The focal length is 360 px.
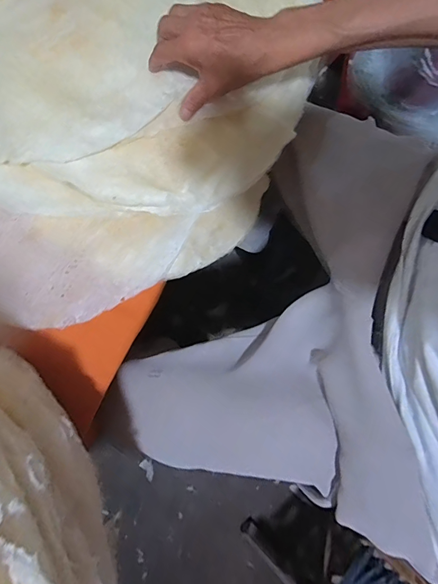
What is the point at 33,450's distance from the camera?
302 millimetres

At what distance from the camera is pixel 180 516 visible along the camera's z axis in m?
0.990

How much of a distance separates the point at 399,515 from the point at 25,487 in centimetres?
33.3

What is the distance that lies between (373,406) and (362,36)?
349mm

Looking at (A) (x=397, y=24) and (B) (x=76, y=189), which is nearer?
(A) (x=397, y=24)

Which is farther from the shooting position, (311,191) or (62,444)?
(311,191)

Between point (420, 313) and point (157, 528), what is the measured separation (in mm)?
862

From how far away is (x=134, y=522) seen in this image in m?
0.981

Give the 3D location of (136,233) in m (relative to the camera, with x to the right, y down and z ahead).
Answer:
(-0.096, -0.073, 0.400)

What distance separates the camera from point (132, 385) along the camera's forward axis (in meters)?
0.468

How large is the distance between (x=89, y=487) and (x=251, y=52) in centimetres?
41.0

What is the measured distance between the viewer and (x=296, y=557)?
0.994m

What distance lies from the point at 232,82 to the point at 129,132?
0.127 m

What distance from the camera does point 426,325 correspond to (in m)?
0.377

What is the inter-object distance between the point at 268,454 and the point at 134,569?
0.711m

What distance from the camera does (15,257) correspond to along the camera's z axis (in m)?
0.389

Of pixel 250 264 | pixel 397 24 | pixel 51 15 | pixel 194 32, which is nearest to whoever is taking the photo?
pixel 397 24

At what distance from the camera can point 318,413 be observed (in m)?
0.459

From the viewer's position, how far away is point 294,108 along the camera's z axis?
0.422 meters

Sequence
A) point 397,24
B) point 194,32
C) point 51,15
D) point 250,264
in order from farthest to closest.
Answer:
point 250,264 > point 51,15 > point 194,32 > point 397,24

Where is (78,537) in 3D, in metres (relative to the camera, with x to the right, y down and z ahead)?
(-0.107, 0.169, 0.308)

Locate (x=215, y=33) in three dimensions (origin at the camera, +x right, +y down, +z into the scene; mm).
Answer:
(-1, -247, 292)

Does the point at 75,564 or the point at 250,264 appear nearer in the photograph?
the point at 75,564
